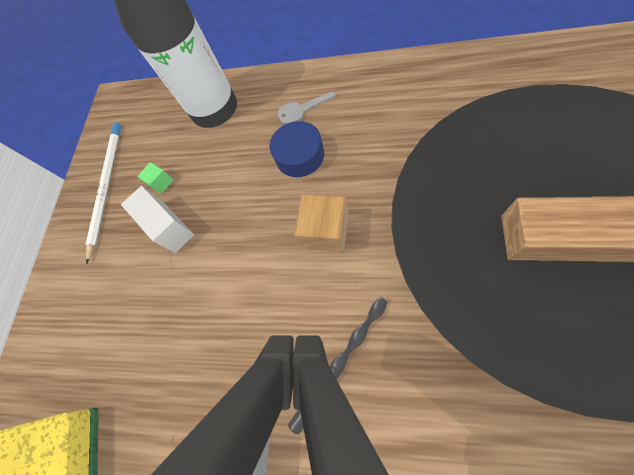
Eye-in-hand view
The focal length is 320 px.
### Depth reading at the cylinder at [297, 148] (inches)?
9.8 in

### Need to know the nearer one: the spot at pixel [632, 142] or the spot at pixel [572, 337].
The spot at pixel [572, 337]

### Camera-to-plate at [523, 304] range (inches)?
7.9 in

### Which object has the greater depth, the cube at [156, 177] or the block at [322, 223]?
The cube

### What distance is there between the cylinder at [297, 148] and the block at [322, 223] (inches)?
2.9 in

### distance from camera to the key at [298, 110] (inches)?
11.2 in

### Please compute the straight-line distance between the plate at [523, 304] and the cube at [156, 177]. (in inches)
11.4 in

### What's the camera's distance to the spot at pixel [353, 167] (inches)?
10.2 in

